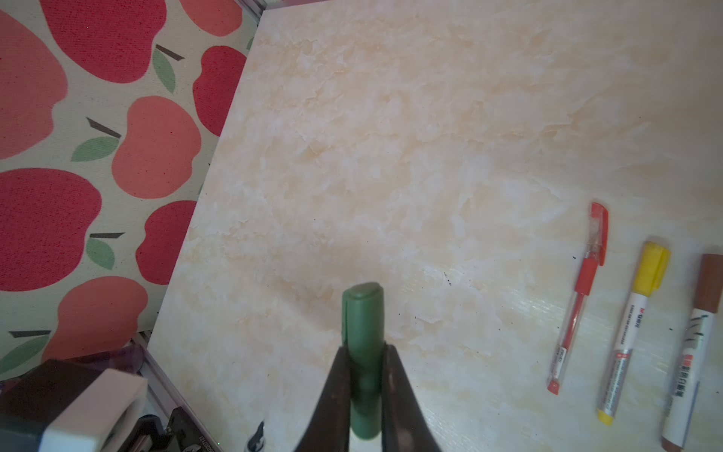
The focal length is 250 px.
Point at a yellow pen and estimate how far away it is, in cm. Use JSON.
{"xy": [653, 261], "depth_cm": 20.3}
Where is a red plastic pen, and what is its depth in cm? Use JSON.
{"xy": [598, 212], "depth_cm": 22.9}
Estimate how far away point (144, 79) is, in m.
0.459
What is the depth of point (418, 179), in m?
0.316
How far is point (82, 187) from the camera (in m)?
0.425
